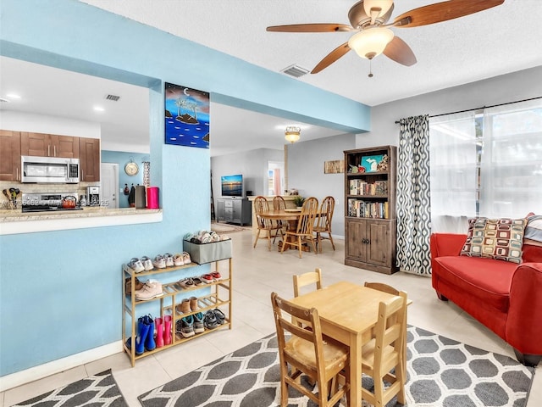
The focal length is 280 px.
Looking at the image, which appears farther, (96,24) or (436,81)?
(436,81)

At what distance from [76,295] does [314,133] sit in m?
5.80

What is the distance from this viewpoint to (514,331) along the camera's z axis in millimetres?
1994

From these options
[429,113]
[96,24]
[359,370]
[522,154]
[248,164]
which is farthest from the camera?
[248,164]

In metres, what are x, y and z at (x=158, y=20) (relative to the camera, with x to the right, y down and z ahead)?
(-0.86, -1.41, 2.17)

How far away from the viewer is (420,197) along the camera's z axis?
396cm

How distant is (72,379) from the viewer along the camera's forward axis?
185 centimetres

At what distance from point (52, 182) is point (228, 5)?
4805 mm

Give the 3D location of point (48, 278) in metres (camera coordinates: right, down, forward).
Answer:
(-1.50, 0.50, 1.89)

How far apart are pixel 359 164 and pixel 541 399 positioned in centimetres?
359

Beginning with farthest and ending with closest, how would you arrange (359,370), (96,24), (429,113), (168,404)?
(429,113) > (96,24) > (168,404) > (359,370)

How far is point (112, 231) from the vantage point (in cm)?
212

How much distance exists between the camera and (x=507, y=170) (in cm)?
330

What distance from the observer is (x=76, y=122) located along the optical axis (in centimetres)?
523

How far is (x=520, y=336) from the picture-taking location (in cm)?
196

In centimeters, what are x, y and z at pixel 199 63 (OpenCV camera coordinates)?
(-65, -127, 255)

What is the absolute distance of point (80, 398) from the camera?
167 centimetres

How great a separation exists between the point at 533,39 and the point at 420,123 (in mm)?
1468

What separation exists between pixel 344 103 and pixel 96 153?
15.3 ft

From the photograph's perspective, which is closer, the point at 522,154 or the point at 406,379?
the point at 406,379

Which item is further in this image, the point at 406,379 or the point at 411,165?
the point at 411,165

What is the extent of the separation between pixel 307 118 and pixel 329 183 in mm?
3638

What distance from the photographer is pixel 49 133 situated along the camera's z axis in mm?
4969
